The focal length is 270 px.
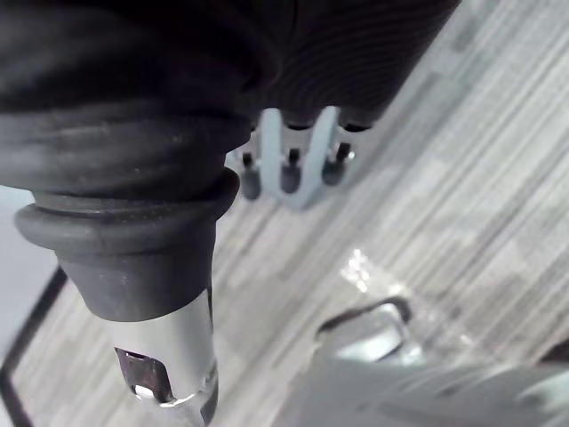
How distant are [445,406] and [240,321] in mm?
541

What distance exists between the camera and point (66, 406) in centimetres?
91.5

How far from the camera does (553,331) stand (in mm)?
421

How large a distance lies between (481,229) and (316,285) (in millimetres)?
321

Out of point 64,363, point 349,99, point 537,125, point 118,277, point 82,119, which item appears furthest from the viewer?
point 64,363

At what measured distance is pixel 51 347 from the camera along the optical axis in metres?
0.988

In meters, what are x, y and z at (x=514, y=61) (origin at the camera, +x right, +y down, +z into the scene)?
(0.428, -0.292, 0.474)

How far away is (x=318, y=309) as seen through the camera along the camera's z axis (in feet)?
1.887

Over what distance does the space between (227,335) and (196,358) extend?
628 mm

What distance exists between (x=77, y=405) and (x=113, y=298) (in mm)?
1183

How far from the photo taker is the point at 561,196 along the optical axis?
43.3cm

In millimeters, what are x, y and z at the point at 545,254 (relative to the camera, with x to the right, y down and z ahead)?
(443, 50, 437)

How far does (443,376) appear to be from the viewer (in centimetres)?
18.5

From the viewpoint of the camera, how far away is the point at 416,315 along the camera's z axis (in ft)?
1.645

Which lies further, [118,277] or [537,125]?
[537,125]

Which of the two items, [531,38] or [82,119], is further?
[531,38]

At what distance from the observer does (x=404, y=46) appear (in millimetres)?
64

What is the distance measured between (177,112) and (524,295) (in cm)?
60.0

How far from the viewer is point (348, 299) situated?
0.552 metres

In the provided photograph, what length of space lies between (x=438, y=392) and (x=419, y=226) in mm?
395

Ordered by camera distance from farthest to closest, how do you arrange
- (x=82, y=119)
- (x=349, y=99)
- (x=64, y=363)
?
1. (x=64, y=363)
2. (x=349, y=99)
3. (x=82, y=119)

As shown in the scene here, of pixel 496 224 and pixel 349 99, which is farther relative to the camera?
pixel 496 224

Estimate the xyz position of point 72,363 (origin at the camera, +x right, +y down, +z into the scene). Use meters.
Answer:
(-0.698, 0.476, 0.921)
